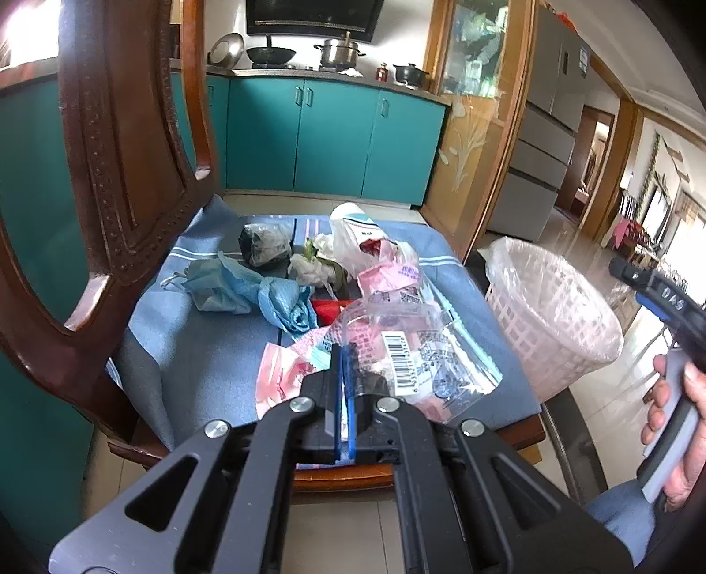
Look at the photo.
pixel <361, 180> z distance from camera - 1586 millimeters
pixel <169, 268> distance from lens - 311 millimeters
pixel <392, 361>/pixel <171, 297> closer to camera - pixel <392, 361>
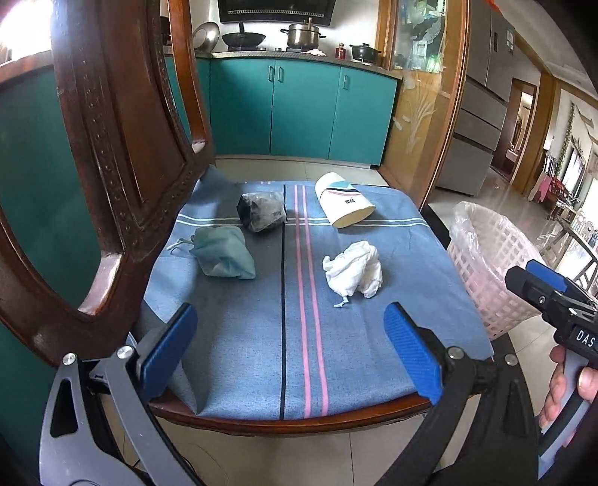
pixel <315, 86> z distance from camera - 1241 millimeters
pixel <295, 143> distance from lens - 1514 millimeters
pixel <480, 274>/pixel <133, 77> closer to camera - pixel <133, 77>
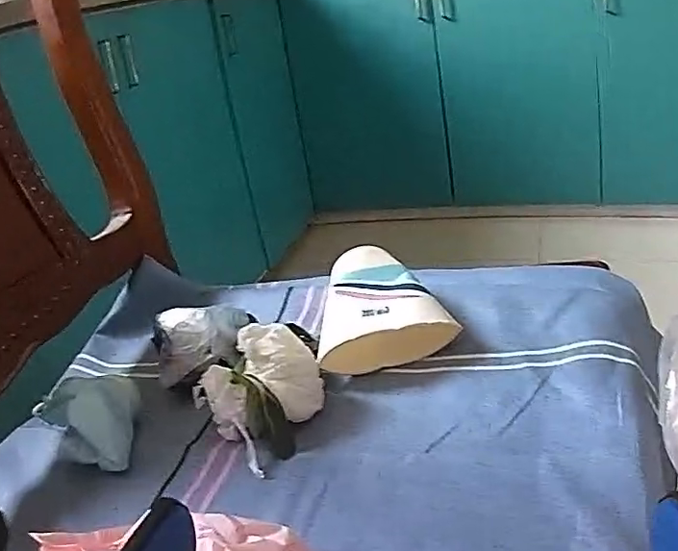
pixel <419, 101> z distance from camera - 1573 millimeters
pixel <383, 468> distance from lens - 302 millimeters
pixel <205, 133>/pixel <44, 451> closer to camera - pixel <44, 451>
